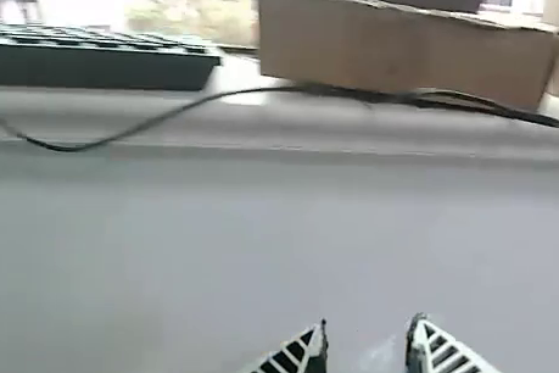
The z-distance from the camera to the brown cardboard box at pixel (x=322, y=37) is 325 mm.
